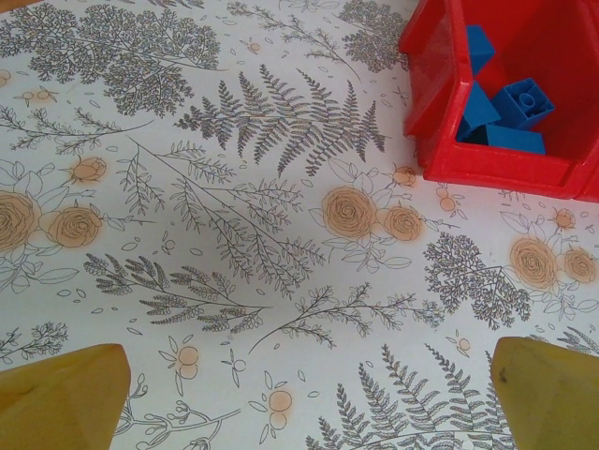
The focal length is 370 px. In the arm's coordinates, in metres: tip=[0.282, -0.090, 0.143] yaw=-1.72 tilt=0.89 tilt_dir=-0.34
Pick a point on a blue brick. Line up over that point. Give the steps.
Blue brick: pixel (522, 105)
Going straight down, the gripper lands at: (259, 375)
Offset right in the image ≈ 0.187 m
Offset up in the image ≈ 0.185 m
Image right, in the arm's axes = (cos(yaw), sin(yaw)) = (cos(-1.72), sin(-1.72)) = (-0.149, -0.989)
Image up, in the arm's axes = (-sin(yaw), cos(yaw)) = (0.989, -0.149)
Move = offset right × image right + offset up × image up = 0.187 × (-0.149, -0.989) + 0.185 × (0.989, -0.149) = (0.155, -0.213) m
New position = tip + move = (0.282, -0.090) + (0.155, -0.213) = (0.437, -0.303) m
Length of the move = √(0.155² + (-0.213)²) = 0.263 m
Lined up before the move (within 0.02 m)? 0.263 ≥ 0.02, so no
